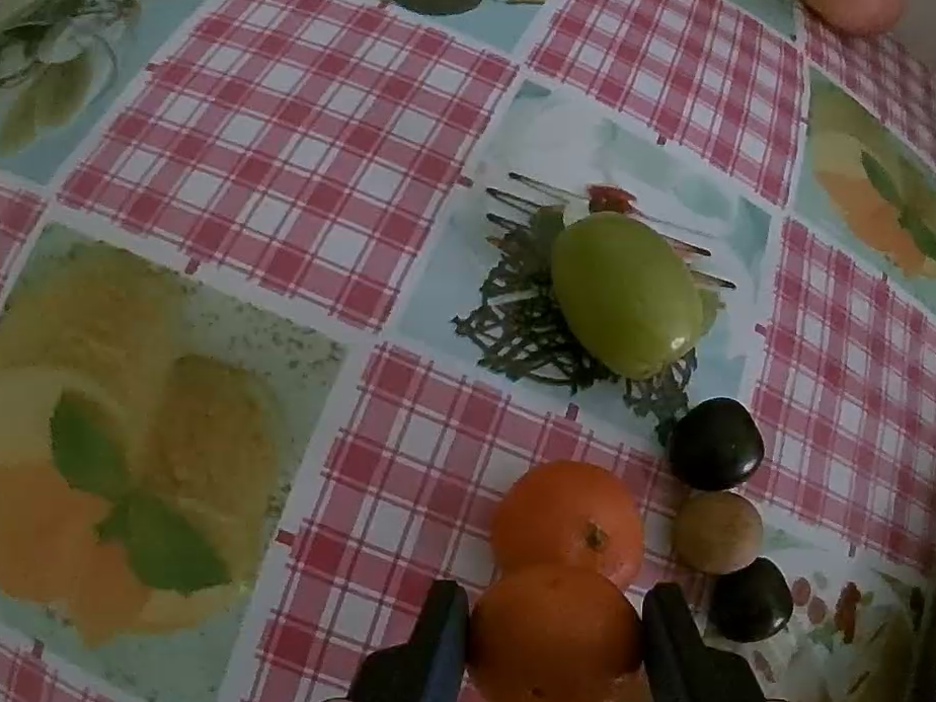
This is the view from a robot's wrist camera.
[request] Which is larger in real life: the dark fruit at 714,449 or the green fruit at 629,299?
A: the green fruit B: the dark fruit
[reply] A: the green fruit
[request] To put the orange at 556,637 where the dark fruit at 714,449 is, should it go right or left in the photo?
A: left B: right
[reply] B: right
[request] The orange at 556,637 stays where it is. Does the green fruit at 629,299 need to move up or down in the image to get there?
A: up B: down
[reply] B: down
